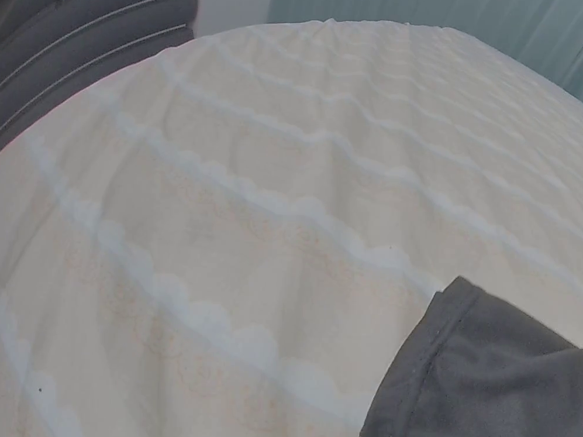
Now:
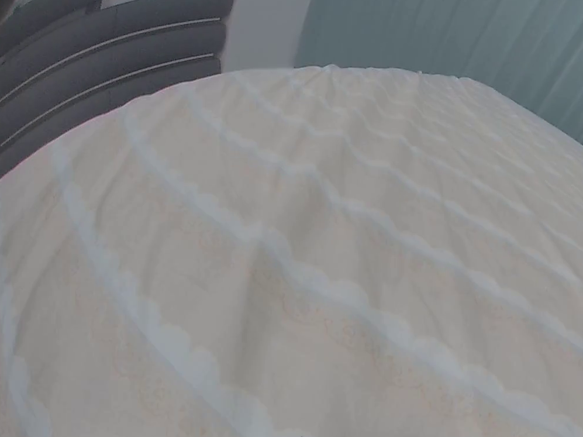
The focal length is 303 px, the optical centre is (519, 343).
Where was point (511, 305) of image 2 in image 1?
[518, 198]
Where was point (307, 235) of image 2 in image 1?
[360, 142]
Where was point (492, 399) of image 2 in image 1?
[513, 250]
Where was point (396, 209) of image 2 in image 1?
[421, 129]
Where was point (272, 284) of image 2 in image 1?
[345, 169]
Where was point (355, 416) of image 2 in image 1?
[423, 245]
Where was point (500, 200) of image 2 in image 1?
[499, 130]
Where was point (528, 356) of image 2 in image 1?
[535, 230]
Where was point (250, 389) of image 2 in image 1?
[344, 225]
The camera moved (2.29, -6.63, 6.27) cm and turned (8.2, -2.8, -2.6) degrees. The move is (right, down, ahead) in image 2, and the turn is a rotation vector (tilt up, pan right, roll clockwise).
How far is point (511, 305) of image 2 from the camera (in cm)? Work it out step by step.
Match in image 1: (518, 198)
Lens distortion: too large to triangulate
Depth ~ 21.5 cm
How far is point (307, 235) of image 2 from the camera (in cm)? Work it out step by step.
Match in image 1: (360, 142)
Lens distortion: too large to triangulate
Depth ~ 15.8 cm
